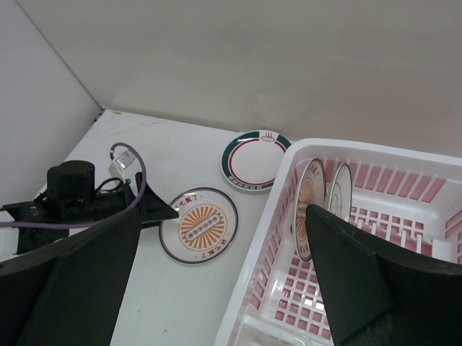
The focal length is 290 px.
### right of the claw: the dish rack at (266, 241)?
yes

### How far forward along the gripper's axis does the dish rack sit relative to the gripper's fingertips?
4.9 inches

